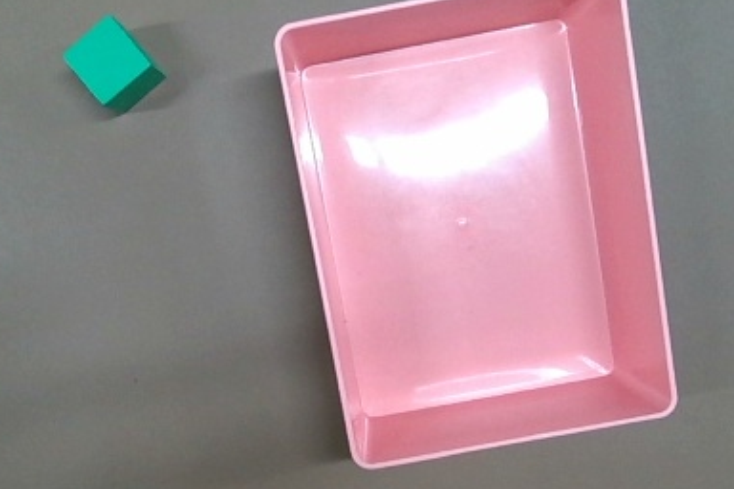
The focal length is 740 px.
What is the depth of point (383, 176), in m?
0.609
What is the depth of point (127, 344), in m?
0.634
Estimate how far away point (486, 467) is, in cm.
64.5
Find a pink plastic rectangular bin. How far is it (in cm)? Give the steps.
Location: (647, 276)
Opposite edges: (315, 249), (649, 187)
Size in pixels = √((649 - 315)² + (249 - 187)²) = 340 px
Real size ≈ 25.3 cm
Distance = focal length × real size / size in pixels = 740 × 25.3 / 340 = 55.1 cm
